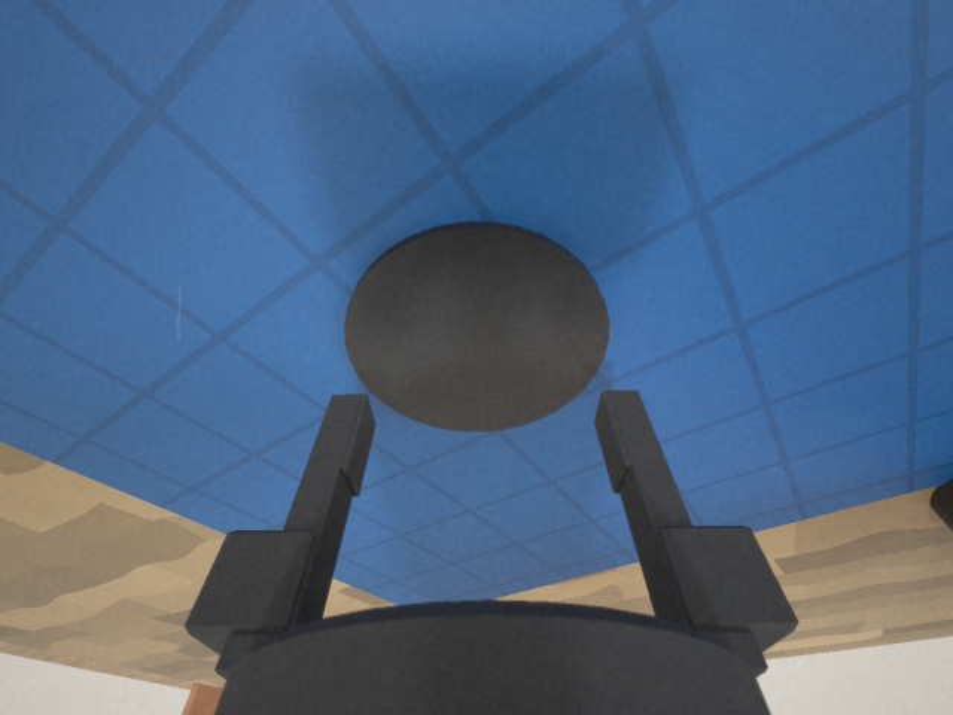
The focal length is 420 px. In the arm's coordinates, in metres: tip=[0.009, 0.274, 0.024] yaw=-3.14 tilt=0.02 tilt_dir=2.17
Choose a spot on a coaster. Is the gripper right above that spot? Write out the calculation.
Coaster: pixel (477, 326)
Spot straight below the gripper: (482, 355)
Error right in the picture ≈ -0.002 m
Error up in the picture ≈ 0.012 m
Picture right, in the arm's axes = (cos(yaw), sin(yaw)) = (cos(-3.14), sin(-3.14)) = (-1.000, -0.002)
Picture up, in the arm's axes = (-sin(yaw), cos(yaw)) = (0.002, -1.000)
Move = error right × picture right + error up × picture up = -0.002 × (-1.000, -0.002) + 0.012 × (0.002, -1.000) = (0.002, -0.012) m
Goal = tip + move = (0.009, 0.274) + (0.002, -0.012) = (0.011, 0.262) m
Distance to move = √(0.002² + (-0.012)²) = 0.012 m
Lined up (within 0.02 m)? 0.012 < 0.02, so yes
